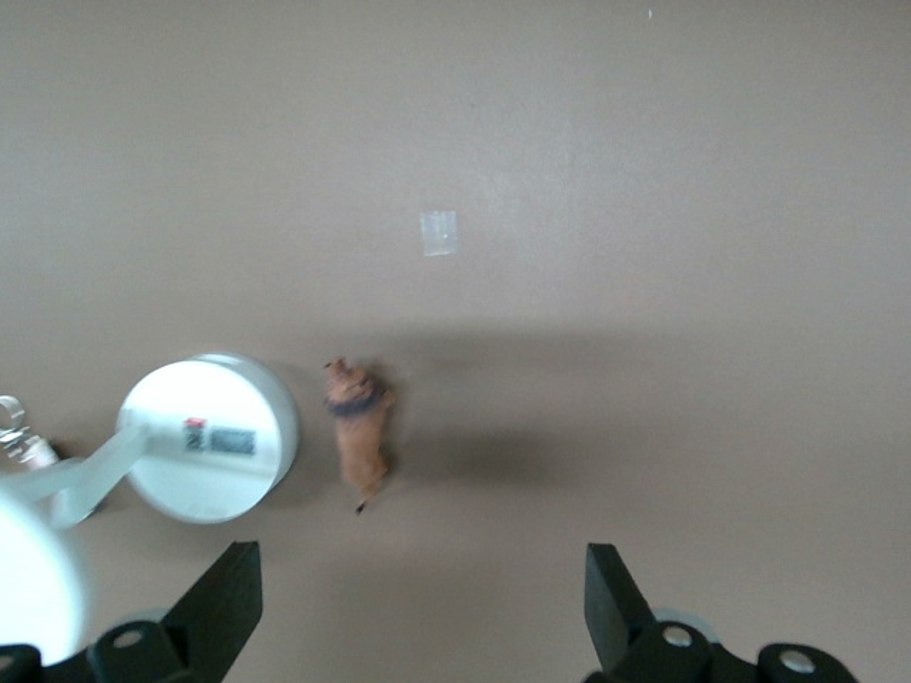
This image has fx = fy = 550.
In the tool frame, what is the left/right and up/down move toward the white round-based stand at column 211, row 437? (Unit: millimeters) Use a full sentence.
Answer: The sideways and vertical offset from the gripper's axis to the white round-based stand at column 211, row 437 is 168 mm left and 22 mm down.
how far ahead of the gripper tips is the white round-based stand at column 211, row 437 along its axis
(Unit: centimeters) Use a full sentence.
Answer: Ignoring sideways offset, the white round-based stand at column 211, row 437 is ahead of the fingertips along the gripper's axis by 22.7 cm.
